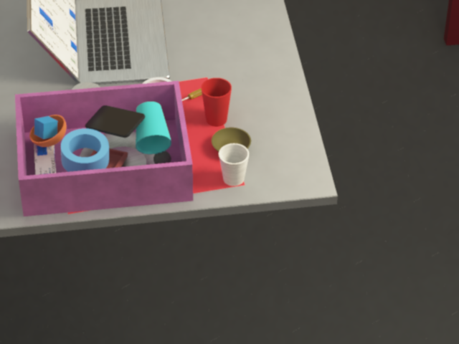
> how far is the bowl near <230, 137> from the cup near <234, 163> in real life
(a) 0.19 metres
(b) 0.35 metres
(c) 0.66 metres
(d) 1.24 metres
a
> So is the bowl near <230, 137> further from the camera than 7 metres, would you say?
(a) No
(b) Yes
a
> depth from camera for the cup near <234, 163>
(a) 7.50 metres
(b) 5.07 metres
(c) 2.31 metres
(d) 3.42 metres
d
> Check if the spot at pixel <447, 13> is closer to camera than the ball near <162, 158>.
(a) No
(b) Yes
a
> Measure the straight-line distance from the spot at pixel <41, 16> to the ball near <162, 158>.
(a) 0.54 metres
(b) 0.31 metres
a
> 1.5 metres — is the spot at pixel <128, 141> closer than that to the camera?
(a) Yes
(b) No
b
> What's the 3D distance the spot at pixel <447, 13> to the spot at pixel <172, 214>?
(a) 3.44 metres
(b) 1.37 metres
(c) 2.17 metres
c
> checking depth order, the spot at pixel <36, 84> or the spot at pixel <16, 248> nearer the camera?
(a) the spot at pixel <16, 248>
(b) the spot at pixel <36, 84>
b
